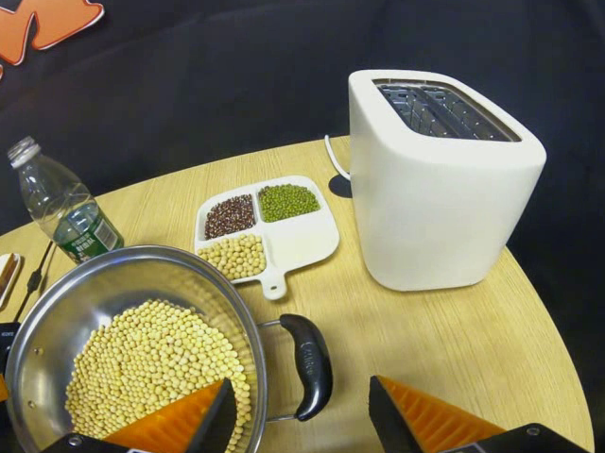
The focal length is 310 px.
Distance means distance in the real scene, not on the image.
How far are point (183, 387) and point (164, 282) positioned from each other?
0.11 m

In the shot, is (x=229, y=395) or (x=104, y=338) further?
(x=104, y=338)

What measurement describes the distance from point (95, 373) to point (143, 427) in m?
0.21

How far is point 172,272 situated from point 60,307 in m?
0.14

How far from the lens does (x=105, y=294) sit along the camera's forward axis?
260mm

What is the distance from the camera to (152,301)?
271 mm

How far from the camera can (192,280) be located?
0.24 meters

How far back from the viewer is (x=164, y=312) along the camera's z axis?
0.26 m

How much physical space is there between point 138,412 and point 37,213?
0.732ft

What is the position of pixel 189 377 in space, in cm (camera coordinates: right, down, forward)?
(-9.1, 13.5, 21.0)

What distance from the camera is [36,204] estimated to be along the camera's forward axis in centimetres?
20.5

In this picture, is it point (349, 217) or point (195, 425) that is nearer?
point (195, 425)

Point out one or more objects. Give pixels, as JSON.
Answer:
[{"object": "white toaster", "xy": [441, 176]}]

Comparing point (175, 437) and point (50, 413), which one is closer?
point (175, 437)

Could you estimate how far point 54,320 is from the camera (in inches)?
8.92

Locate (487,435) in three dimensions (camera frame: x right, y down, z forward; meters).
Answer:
(0.065, 0.075, 0.067)

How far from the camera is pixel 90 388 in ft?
0.67

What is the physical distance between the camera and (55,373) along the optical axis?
0.20 m
